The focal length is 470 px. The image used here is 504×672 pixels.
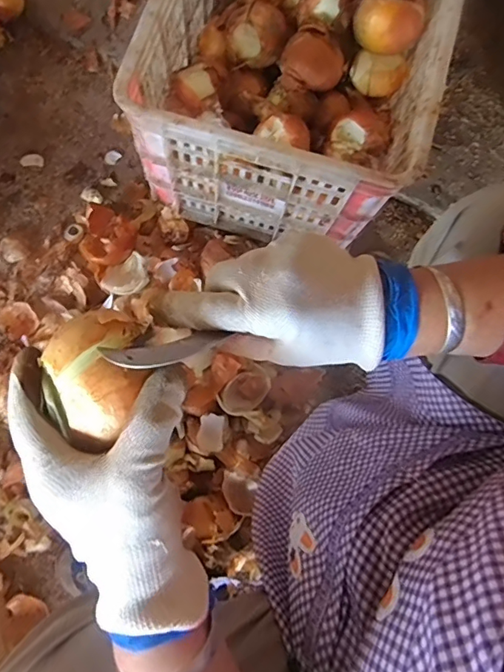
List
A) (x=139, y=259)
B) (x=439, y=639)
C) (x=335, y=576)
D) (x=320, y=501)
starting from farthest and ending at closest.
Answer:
1. (x=139, y=259)
2. (x=320, y=501)
3. (x=335, y=576)
4. (x=439, y=639)

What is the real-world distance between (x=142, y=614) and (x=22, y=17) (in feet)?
3.37

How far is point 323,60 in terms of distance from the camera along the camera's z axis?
2.026ft

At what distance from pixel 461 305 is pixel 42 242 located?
69.0 cm

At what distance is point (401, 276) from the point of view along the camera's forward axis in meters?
0.31

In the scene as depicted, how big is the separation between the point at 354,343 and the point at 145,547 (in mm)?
164

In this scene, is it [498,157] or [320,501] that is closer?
[320,501]

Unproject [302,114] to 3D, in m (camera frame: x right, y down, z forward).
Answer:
(0.074, -0.324, 0.650)

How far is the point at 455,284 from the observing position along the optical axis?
0.31 meters

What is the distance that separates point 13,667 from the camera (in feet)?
1.09

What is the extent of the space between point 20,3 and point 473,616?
43.05 inches

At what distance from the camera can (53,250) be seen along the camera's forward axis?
0.77 metres

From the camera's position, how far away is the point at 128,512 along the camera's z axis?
247 mm

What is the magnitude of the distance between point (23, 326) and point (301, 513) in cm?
51.4

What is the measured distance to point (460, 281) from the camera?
1.038 ft

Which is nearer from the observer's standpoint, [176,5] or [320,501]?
[320,501]

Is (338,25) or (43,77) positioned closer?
(338,25)

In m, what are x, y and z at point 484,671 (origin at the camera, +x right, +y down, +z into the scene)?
(0.093, 0.133, 0.223)

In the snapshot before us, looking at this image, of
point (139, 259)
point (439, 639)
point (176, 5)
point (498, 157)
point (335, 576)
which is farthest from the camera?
point (498, 157)

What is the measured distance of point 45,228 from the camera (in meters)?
0.78

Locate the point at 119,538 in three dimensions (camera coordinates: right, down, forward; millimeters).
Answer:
(-67, 99, 251)

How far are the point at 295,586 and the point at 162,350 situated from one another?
0.849 ft

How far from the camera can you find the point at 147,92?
1.831 feet
